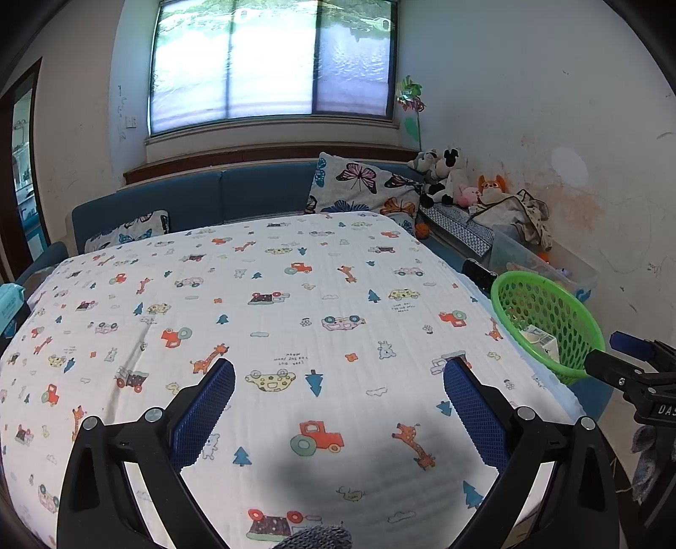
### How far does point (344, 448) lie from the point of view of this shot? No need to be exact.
19cm

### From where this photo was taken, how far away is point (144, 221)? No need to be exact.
104cm

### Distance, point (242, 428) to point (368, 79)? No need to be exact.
239cm

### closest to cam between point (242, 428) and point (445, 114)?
point (242, 428)

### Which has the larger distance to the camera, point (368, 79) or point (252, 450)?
point (368, 79)

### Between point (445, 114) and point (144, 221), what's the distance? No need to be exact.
185cm

